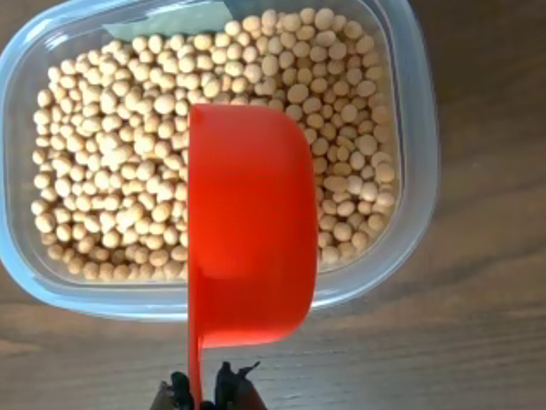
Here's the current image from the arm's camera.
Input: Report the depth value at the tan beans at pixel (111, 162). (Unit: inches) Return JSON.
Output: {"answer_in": 8.2}
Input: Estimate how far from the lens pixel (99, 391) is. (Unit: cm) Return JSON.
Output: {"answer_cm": 26.5}
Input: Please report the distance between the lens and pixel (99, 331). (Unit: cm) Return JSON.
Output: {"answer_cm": 26.7}
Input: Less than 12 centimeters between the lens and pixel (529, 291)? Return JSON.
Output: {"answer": false}
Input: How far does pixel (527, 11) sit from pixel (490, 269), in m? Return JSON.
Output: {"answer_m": 0.104}
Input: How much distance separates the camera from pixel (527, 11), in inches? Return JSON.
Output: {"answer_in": 9.5}
